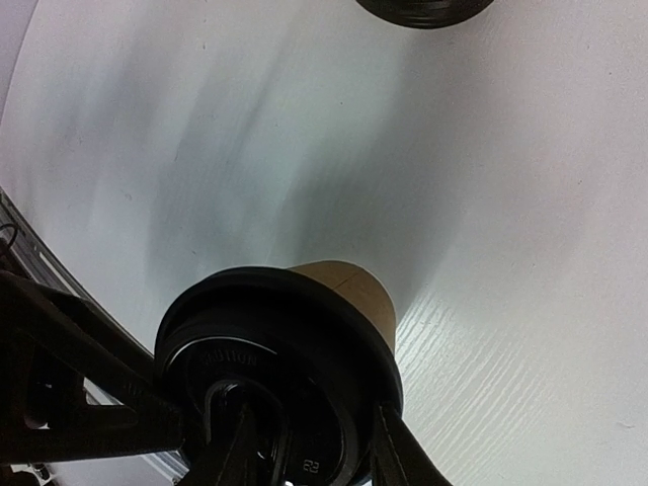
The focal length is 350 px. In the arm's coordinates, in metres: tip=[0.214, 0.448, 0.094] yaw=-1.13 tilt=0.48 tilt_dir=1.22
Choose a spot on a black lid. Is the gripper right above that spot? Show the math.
Black lid: pixel (274, 345)
Going straight down, the gripper lands at: (314, 420)
Error right in the picture ≈ -0.007 m
Error up in the picture ≈ 0.027 m
Picture right, in the arm's axes = (cos(yaw), sin(yaw)) = (cos(-1.13), sin(-1.13)) = (0.427, -0.904)
Picture up, in the arm's axes = (-sin(yaw), cos(yaw)) = (0.904, 0.427)
Move = error right × picture right + error up × picture up = -0.007 × (0.427, -0.904) + 0.027 × (0.904, 0.427) = (0.021, 0.018) m
Target = tip + move = (0.214, 0.448) + (0.021, 0.018) = (0.235, 0.466) m
Length of the move = √(0.021² + 0.018²) = 0.028 m
Lined up (within 0.02 m)? 0.028 ≥ 0.02, so no
